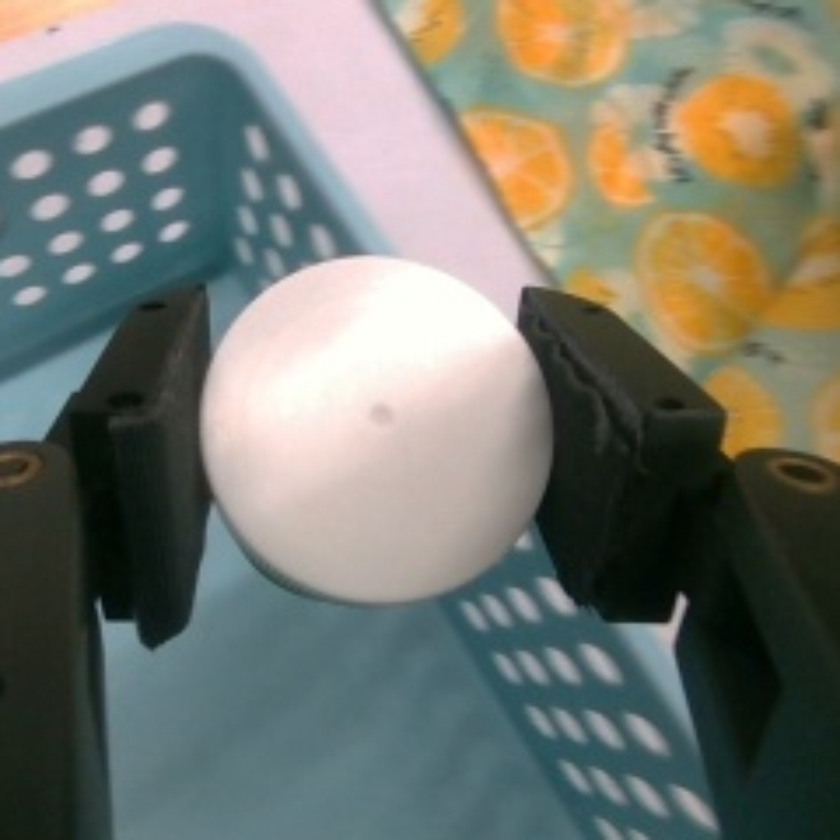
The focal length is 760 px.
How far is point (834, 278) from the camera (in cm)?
20.7
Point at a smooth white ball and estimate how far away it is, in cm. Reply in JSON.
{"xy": [376, 397], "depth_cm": 8.4}
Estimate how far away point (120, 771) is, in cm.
19.3
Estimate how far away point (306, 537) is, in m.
0.082
